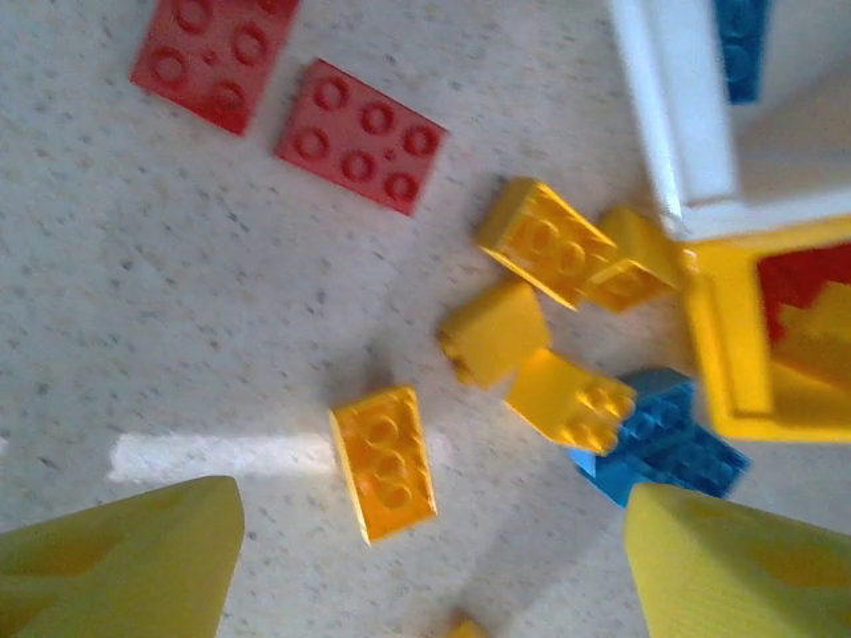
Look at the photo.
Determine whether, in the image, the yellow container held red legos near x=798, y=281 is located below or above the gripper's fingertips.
Above.
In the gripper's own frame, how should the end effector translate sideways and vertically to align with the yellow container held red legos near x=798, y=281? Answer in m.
Right: 0.188 m, down: 0.030 m.
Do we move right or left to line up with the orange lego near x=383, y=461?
Left.
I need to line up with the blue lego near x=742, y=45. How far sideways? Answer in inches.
Right: 4.7 in.
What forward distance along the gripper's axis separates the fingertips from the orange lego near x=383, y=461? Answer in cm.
8.7 cm.
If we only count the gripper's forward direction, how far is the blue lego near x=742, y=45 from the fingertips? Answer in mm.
162 mm.
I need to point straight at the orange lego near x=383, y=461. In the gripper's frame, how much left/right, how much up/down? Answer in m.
Left: 0.019 m, down: 0.069 m.
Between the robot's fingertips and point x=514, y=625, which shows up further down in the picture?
Point x=514, y=625.
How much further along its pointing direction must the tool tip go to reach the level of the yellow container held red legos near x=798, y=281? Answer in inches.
7.1 in.
